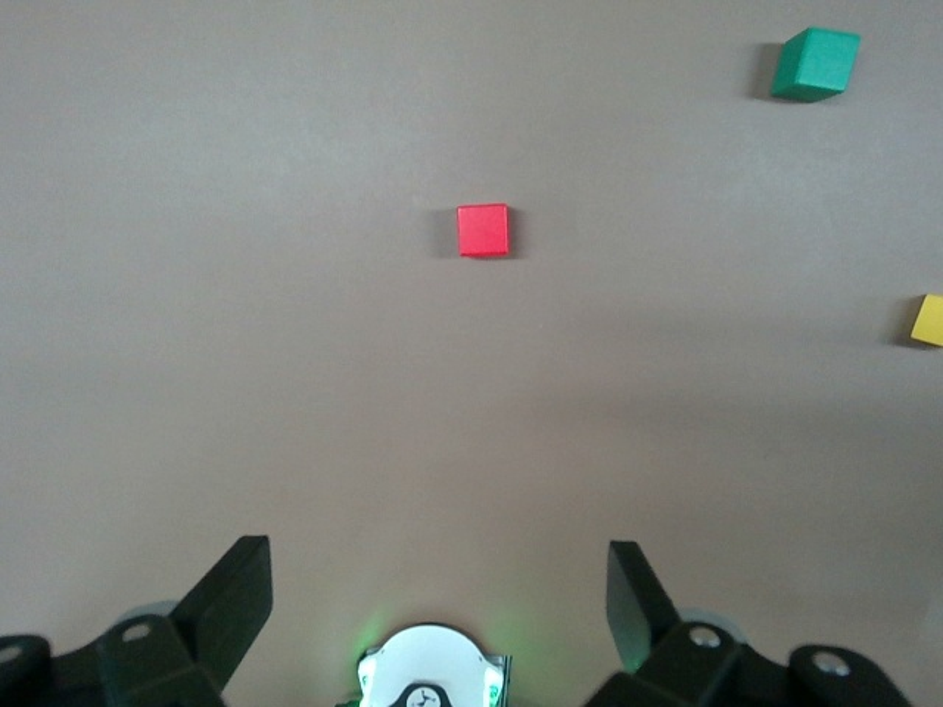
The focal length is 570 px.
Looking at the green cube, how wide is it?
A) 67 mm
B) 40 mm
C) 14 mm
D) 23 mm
A

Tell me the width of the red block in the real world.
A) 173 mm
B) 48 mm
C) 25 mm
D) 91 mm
B

